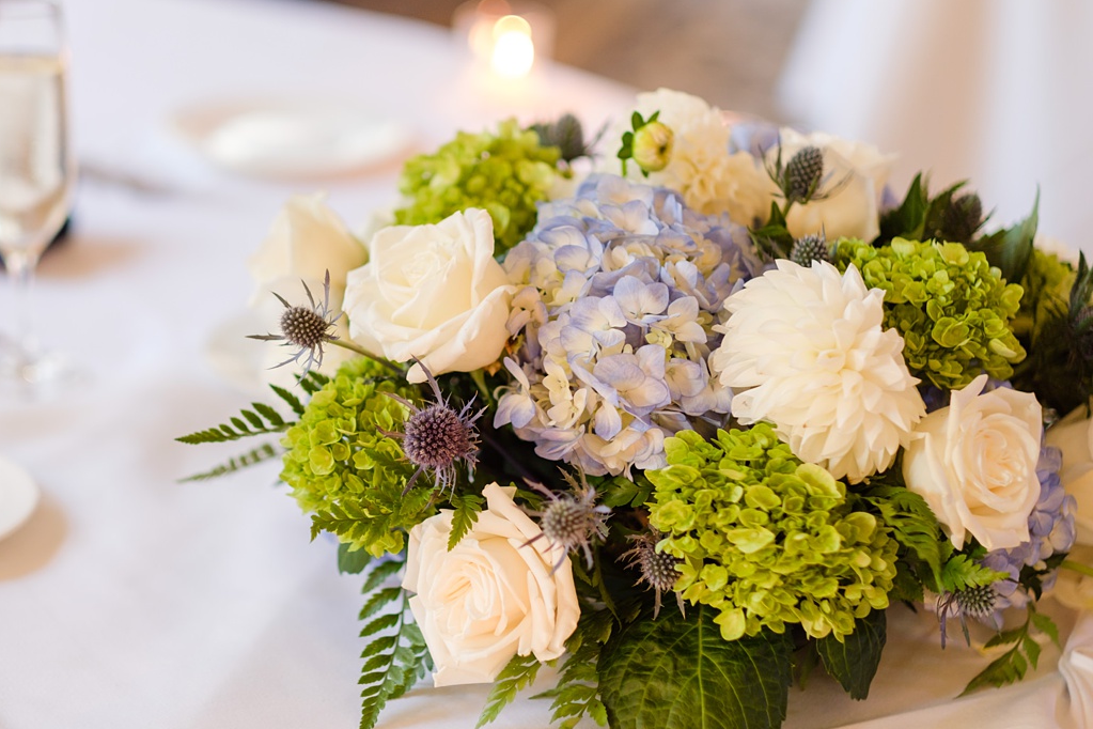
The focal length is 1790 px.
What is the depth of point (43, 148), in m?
0.933
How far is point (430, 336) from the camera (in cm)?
72.6
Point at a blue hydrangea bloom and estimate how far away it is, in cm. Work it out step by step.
Location: (618, 323)
Endpoints: (576, 464), (658, 187)
Size in pixels = sqrt((658 - 576)^2 + (464 - 187)^2) = 289 px
Real size: about 11.8 cm
Distance from the camera = focal length * real size / size in pixels = 1790 * 11.8 / 289 = 73.1 cm
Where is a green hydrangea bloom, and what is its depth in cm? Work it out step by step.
Location: (767, 536)
Endpoints: (650, 471), (883, 608)
Size in pixels = sqrt((883 - 650)^2 + (608 - 471)^2) = 270 px
Real size: about 10.8 cm
Distance from the camera = focal length * real size / size in pixels = 1790 * 10.8 / 270 = 71.6 cm
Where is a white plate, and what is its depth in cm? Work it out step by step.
Location: (294, 140)
Endpoints: (176, 127), (409, 145)
Size in pixels = sqrt((409 - 176)^2 + (145 - 127)^2) = 234 px
Real size: about 16.1 cm
Distance from the camera = focal length * real size / size in pixels = 1790 * 16.1 / 234 = 123.2 cm
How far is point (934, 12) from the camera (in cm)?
151.8
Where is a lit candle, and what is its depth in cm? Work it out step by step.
Location: (505, 33)
Endpoints: (453, 15), (549, 49)
Size in pixels = sqrt((549 - 453)^2 + (49 - 15)^2) = 102 px
Real size: about 7.9 cm
Distance from the camera = focal length * real size / size in pixels = 1790 * 7.9 / 102 = 138.6 cm
